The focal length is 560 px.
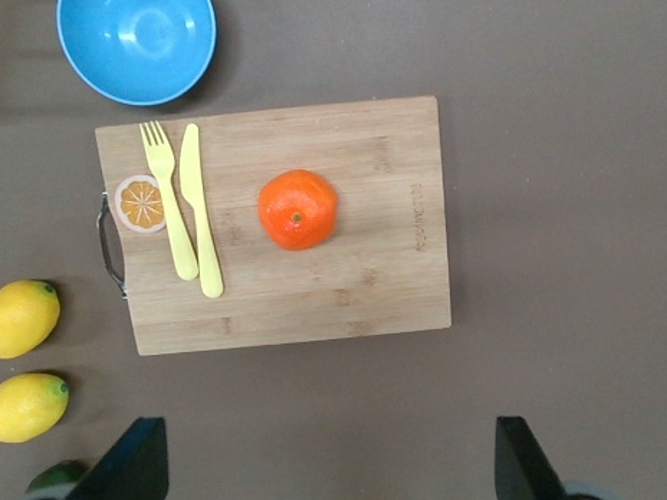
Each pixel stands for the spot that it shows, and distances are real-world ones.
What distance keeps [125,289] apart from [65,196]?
4.34 inches

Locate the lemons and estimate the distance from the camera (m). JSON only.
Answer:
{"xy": [25, 408], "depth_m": 0.565}

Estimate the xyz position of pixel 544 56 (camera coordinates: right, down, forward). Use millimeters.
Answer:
(204, -188, 518)

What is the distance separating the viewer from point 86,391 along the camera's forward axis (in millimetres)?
622

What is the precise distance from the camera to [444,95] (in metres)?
0.53

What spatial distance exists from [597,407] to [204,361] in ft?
1.42

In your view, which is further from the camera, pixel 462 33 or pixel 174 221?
pixel 174 221

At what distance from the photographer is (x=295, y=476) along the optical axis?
64.2cm

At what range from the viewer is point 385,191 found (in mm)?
546

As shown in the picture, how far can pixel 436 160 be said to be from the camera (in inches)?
21.11

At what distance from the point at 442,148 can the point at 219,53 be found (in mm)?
234

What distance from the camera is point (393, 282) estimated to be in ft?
1.87

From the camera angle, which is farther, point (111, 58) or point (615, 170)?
point (615, 170)

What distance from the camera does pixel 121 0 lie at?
0.50m

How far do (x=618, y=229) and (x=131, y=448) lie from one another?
0.55 metres

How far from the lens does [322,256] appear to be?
1.853 feet

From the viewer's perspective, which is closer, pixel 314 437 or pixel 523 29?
pixel 523 29

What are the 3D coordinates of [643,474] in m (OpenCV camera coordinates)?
(0.357, 0.259, 0.630)
